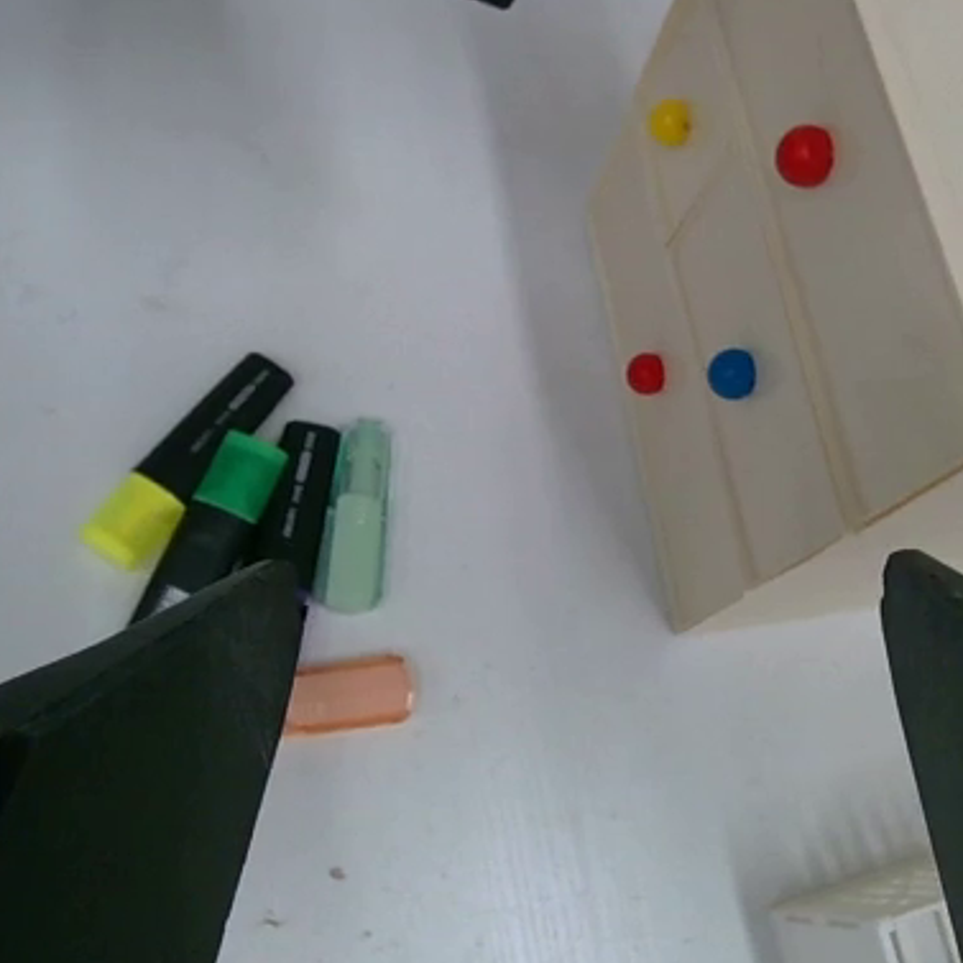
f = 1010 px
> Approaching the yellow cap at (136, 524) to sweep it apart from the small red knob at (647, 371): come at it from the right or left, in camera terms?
Right.
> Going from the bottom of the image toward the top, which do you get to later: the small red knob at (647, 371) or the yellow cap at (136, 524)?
The small red knob.
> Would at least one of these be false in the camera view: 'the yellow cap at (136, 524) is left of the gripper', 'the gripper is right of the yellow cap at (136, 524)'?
No.
